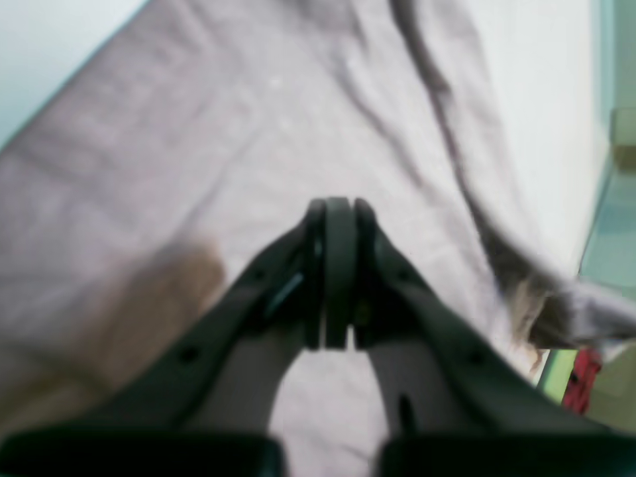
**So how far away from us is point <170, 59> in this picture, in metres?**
0.129 metres

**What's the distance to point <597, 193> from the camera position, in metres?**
0.682 metres

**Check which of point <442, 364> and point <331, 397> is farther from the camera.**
point <331, 397>

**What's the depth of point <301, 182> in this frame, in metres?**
0.177 metres

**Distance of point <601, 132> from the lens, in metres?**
0.623 metres

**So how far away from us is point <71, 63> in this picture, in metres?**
0.112 metres

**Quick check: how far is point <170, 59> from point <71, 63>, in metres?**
0.030 metres

